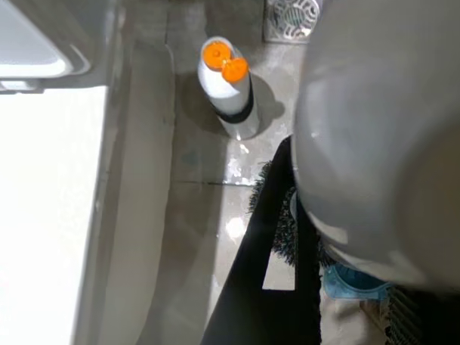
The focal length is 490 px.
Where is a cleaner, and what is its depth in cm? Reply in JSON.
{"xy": [223, 76], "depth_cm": 52.7}
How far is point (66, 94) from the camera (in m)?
0.36
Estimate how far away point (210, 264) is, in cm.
76.2
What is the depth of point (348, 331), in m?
0.76
